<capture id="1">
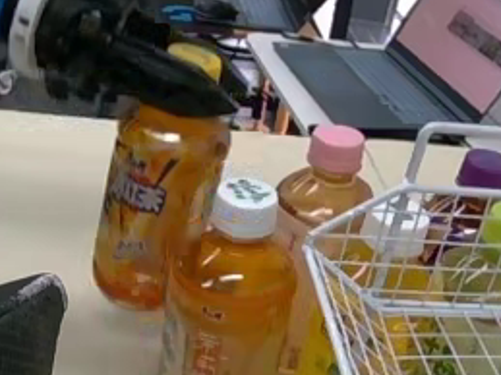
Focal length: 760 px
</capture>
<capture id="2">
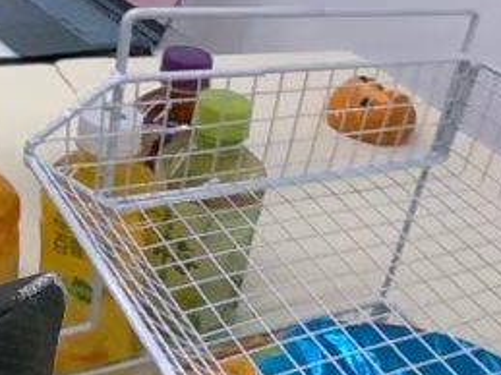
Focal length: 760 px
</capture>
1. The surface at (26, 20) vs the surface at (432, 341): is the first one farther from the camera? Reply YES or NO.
YES
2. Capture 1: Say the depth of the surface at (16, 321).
83 millimetres from the camera.
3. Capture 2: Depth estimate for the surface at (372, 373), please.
Roughly 349 millimetres.
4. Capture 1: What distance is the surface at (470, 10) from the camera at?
That's 1173 millimetres.
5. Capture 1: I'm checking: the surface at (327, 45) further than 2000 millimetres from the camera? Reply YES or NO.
NO
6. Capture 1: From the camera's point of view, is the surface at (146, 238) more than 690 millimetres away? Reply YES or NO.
NO
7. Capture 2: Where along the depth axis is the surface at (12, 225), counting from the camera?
Roughly 361 millimetres.
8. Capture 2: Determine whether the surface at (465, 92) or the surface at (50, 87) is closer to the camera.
The surface at (465, 92) is closest.
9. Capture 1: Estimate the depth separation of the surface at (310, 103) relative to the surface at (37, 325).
Depth difference is 980 millimetres.
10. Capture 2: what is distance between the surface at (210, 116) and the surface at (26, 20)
Best guess: 739 millimetres.
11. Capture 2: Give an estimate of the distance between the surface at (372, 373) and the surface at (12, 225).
It comes to 185 millimetres.
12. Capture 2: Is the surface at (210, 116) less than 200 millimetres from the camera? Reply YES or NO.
NO
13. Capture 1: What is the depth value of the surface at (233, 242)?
373 millimetres or so.
